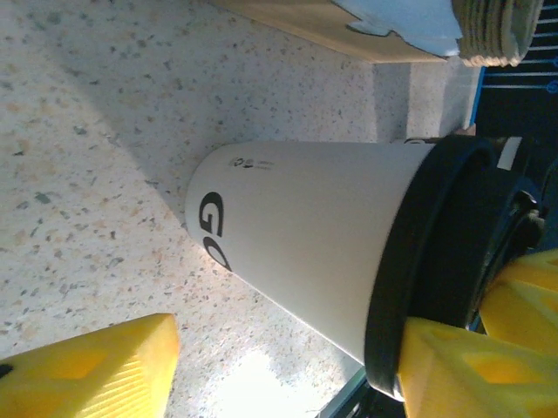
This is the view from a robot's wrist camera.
<question>Work out how far the surface at <14, 72> is from the camera's viewpoint. Reply in plain English.</question>
<answer>The surface at <14, 72> lies at roughly 4.0 in from the camera.</answer>
<question>Checking: how far is the small white tapered paper cup seen at <305, 235> from my camera right now? Reply in plain English.</question>
<answer>The depth of the small white tapered paper cup seen at <305, 235> is 4.0 in.</answer>
<question>the depth at the surface at <71, 114>? Reply in plain English.</question>
<answer>The range from the camera to the surface at <71, 114> is 4.6 in.</answer>
